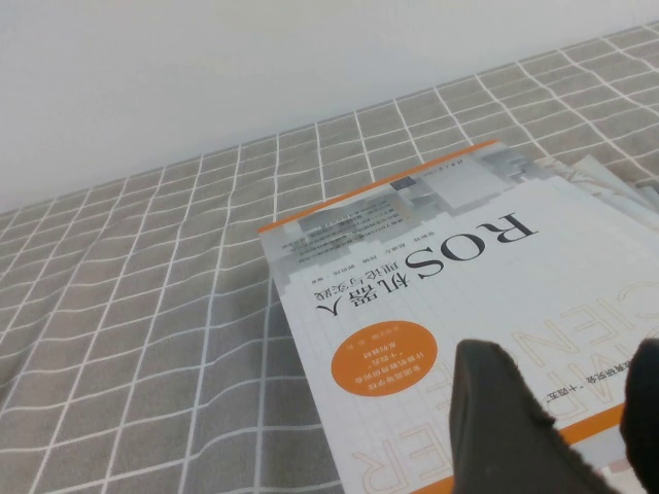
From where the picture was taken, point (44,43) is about 67.3 cm away.
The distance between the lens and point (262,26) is 68.5 cm.
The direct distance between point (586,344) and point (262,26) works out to 54.1 cm.
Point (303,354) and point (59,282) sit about 36.4 cm from each other.
